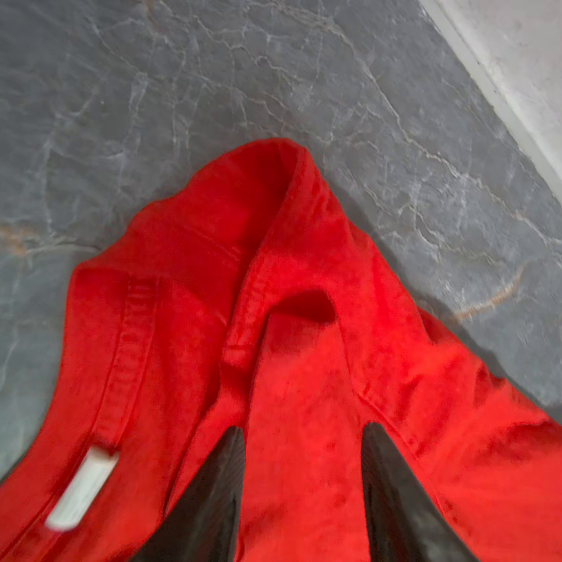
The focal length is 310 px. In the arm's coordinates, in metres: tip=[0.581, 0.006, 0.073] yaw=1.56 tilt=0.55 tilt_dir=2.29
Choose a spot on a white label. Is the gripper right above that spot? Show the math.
White label: pixel (93, 473)
Spot straight below the gripper: (259, 388)
Offset right in the picture ≈ -0.061 m
Offset up in the picture ≈ -0.022 m
Picture right, in the arm's axes = (cos(yaw), sin(yaw)) = (cos(1.56), sin(1.56)) = (0.011, 1.000)
Picture up, in the arm's axes = (-sin(yaw), cos(yaw)) = (-1.000, 0.011)
Move = offset right * picture right + offset up * picture up = -0.061 * (0.011, 1.000) + (-0.022) * (-1.000, 0.011) = (0.021, -0.061) m
Target = tip + move = (0.581, 0.006) + (0.021, -0.061) = (0.602, -0.055) m
Distance to move = sqrt(0.021^2 + (-0.061)^2) = 0.065 m
Lined up (within 0.02 m)? 0.065 >= 0.02, so no
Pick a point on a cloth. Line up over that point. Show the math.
Cloth: pixel (246, 317)
Spot straight below the gripper: (259, 388)
Offset right in the picture ≈ -0.005 m
Offset up in the picture ≈ 0.029 m
Picture right, in the arm's axes = (cos(yaw), sin(yaw)) = (cos(1.56), sin(1.56)) = (0.011, 1.000)
Picture up, in the arm's axes = (-sin(yaw), cos(yaw)) = (-1.000, 0.011)
Move = offset right * picture right + offset up * picture up = -0.005 * (0.011, 1.000) + 0.029 * (-1.000, 0.011) = (-0.029, -0.005) m
Target = tip + move = (0.581, 0.006) + (-0.029, -0.005) = (0.552, 0.001) m
Distance to move = sqrt((-0.029)^2 + (-0.005)^2) = 0.029 m
Lined up before the move (within 0.02 m)? 0.029 >= 0.02, so no
